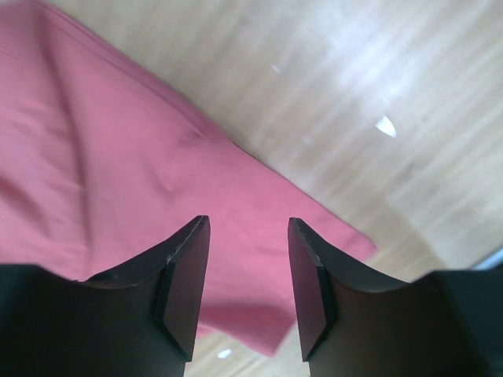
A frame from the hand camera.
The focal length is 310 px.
Which way must the camera pan, right or left, for the small white scrap @ x=385, y=126 to leave the frame without ever passing the middle?
Answer:
Left.
Would someone who claims the small white scrap @ x=385, y=126 lies left of the image centre be mistaken?
Answer:
Yes.
